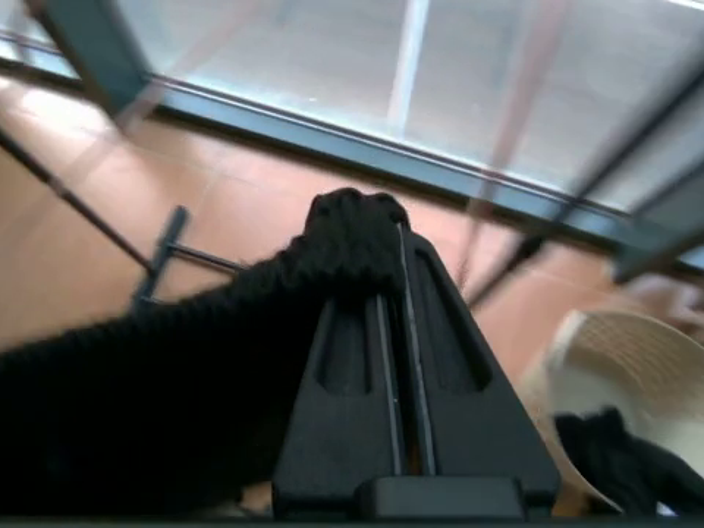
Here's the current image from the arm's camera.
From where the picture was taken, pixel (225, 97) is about 57.2 in away.
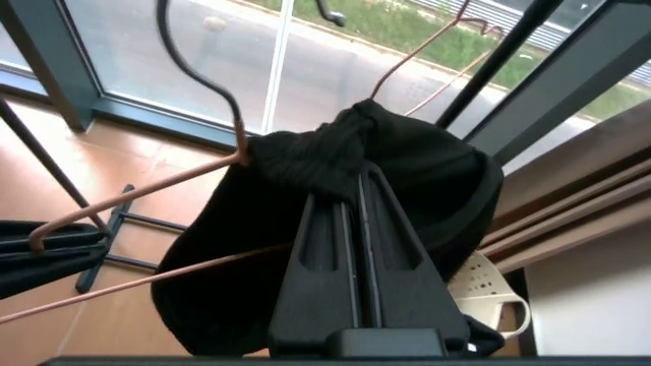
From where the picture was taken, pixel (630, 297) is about 41.6 in away.
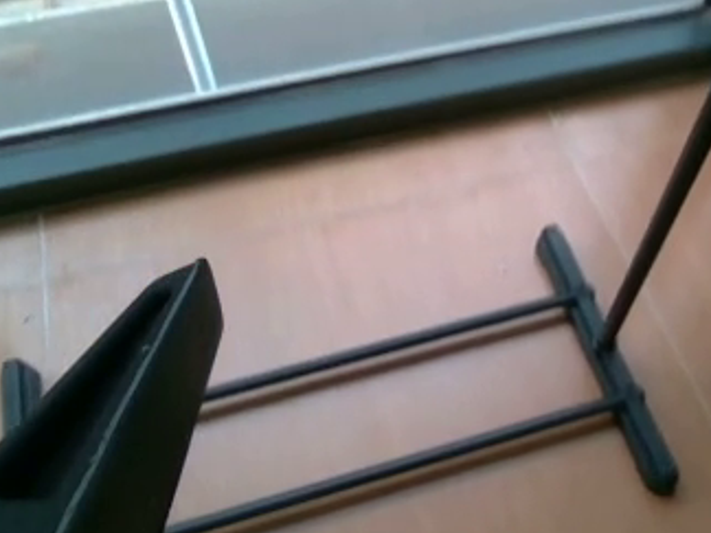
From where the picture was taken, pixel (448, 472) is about 34.5 in away.
